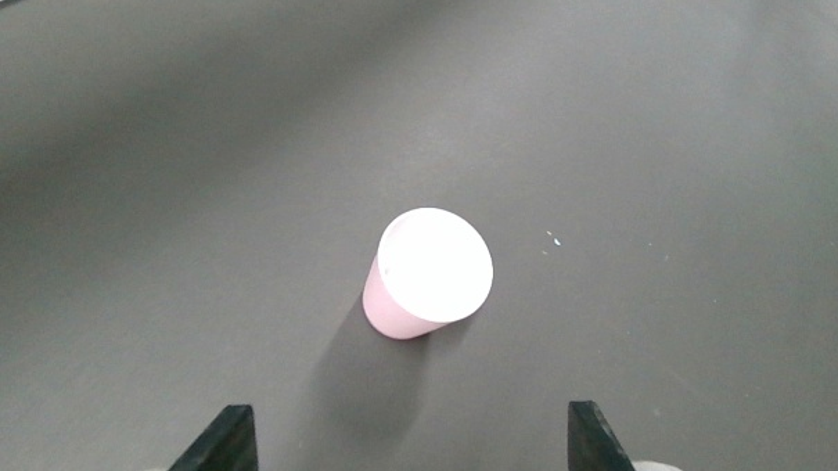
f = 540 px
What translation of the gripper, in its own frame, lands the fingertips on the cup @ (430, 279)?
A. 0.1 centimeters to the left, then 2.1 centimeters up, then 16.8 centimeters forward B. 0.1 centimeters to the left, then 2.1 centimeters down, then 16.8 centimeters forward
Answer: A
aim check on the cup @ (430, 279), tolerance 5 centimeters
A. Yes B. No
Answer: A
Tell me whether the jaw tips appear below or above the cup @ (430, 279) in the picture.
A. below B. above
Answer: A
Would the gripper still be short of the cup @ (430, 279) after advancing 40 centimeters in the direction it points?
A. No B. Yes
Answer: A
